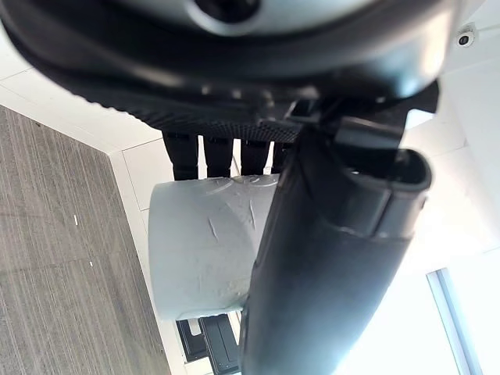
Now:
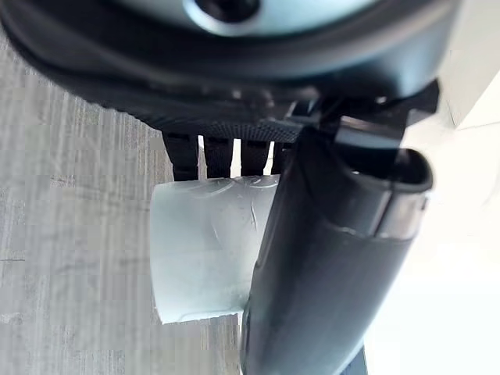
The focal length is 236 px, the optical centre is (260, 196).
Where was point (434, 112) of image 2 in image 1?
on the gripper
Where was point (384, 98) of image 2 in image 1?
on the gripper
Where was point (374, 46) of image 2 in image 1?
on the gripper
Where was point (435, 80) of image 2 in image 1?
on the gripper
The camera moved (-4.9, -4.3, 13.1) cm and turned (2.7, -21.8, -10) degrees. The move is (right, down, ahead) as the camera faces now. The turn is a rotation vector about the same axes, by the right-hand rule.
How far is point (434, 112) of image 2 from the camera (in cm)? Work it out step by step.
In image 1: it moves with the camera, so can't triangulate
Depth ≈ 5.5 cm
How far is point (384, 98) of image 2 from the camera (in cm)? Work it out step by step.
In image 1: it moves with the camera, so can't triangulate
Depth ≈ 5.3 cm
